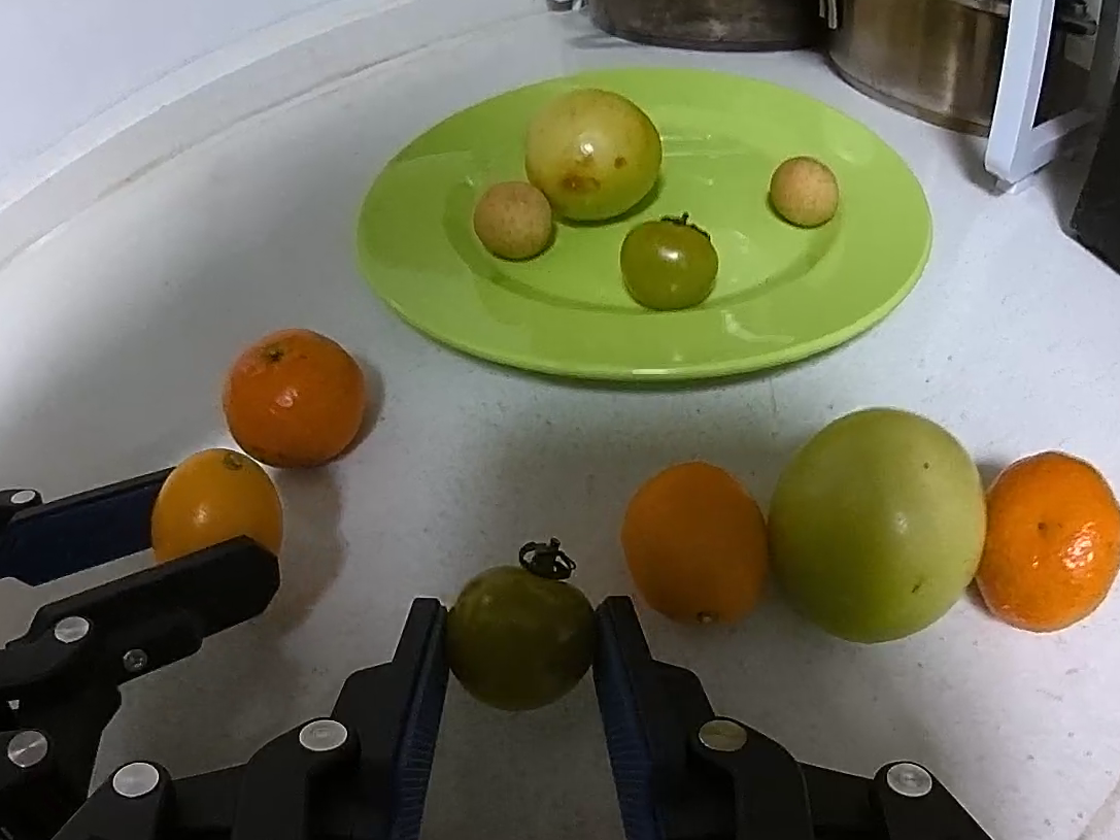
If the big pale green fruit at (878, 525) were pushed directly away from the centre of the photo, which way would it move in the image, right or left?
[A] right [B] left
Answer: A
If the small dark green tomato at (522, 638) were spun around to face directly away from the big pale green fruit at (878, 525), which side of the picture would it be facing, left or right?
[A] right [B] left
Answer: B
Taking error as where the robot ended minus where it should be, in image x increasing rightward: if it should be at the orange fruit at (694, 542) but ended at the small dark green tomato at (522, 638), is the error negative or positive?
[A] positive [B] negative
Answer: B
